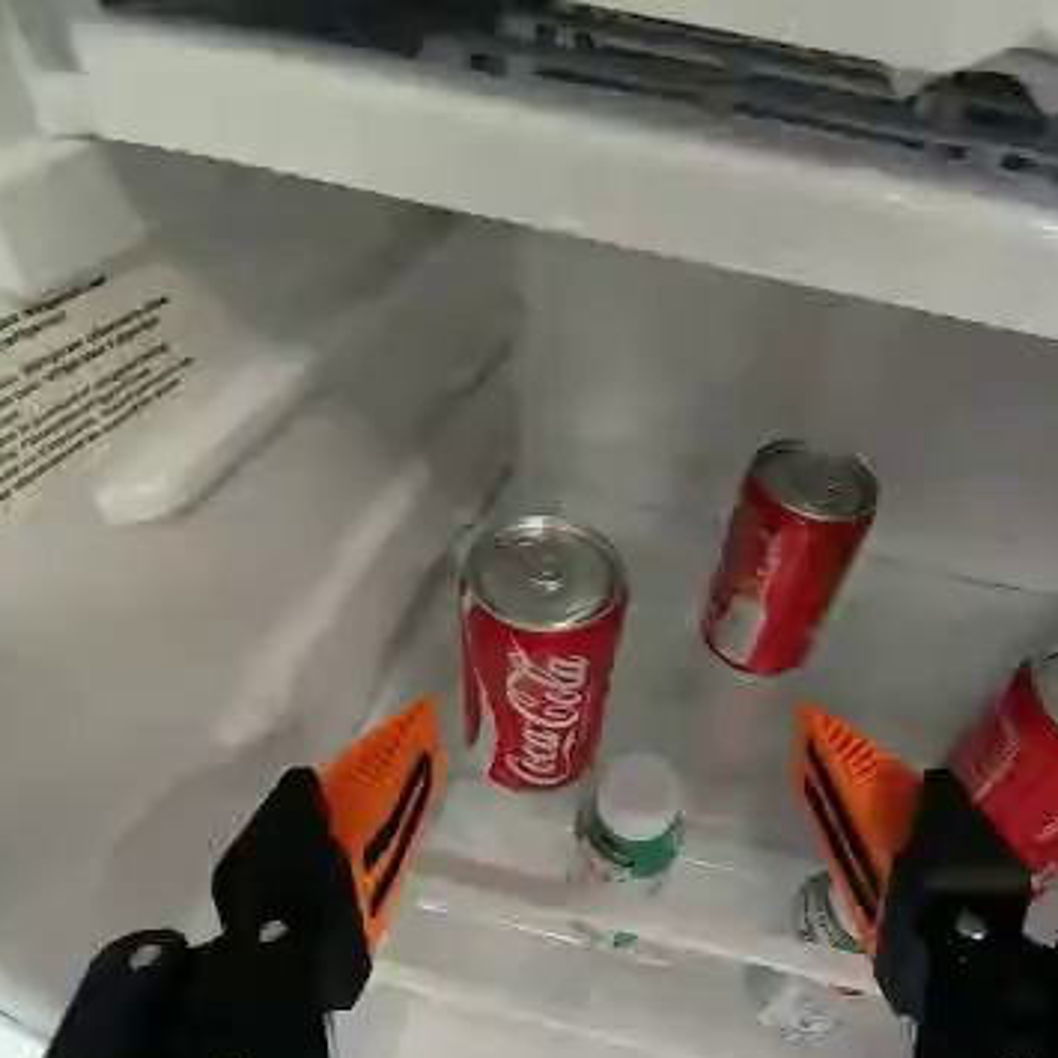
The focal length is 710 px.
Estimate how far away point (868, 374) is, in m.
0.380
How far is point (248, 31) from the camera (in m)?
0.103
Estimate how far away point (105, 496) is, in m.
0.145
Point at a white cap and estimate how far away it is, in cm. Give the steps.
Location: (639, 794)
Edges: (639, 752), (639, 841)
Size in the image = 841 − 752 = 89 px
Actual size ≈ 4.1 cm
Depth = focal length × actual size ÷ size in the image = 710 × 4.1 ÷ 89 = 32.7 cm
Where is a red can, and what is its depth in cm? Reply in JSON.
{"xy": [540, 585], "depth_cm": 23.8}
